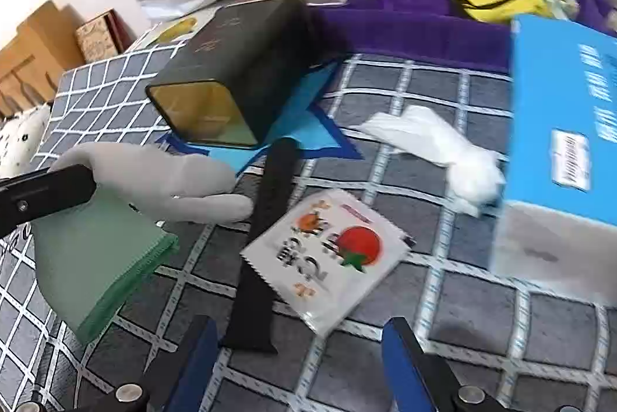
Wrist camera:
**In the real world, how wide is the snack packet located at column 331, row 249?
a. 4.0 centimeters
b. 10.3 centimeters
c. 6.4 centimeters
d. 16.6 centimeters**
c

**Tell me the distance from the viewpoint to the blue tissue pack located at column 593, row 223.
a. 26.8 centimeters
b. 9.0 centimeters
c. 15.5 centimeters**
b

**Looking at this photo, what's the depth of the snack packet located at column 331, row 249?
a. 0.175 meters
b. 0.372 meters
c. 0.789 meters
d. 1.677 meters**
a

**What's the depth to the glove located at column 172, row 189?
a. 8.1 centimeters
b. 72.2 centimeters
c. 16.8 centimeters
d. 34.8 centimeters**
c

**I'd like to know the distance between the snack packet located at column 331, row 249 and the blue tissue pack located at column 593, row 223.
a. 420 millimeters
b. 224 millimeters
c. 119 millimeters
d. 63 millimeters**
c

